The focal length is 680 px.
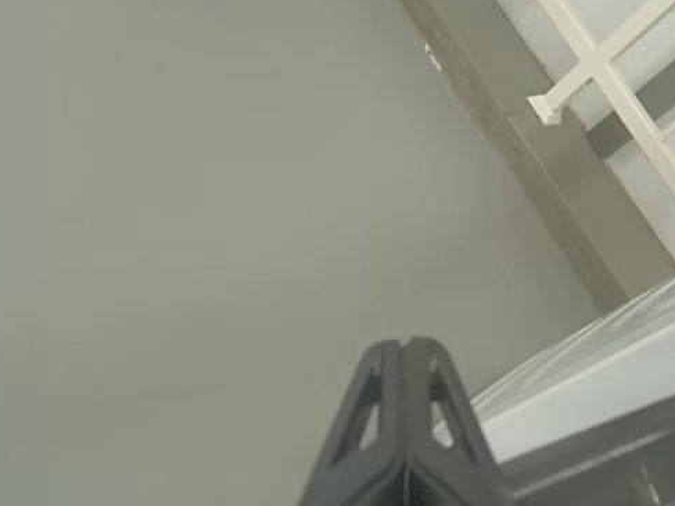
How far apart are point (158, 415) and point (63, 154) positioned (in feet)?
1.058

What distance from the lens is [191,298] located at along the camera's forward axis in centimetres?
83.8

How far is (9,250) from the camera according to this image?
722 mm

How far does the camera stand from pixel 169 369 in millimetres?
779

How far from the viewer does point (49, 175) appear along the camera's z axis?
78.5 centimetres

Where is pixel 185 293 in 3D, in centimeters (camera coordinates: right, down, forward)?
(-18.4, 4.9, 83.7)

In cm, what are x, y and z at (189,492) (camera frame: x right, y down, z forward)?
(-16.1, 26.2, 73.2)

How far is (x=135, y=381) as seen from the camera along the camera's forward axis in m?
0.745

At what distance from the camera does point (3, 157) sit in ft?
2.490

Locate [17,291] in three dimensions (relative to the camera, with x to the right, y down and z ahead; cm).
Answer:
(-32.5, 4.0, 70.9)

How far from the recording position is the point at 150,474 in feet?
2.342

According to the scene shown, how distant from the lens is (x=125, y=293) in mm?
784

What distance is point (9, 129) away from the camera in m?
0.777
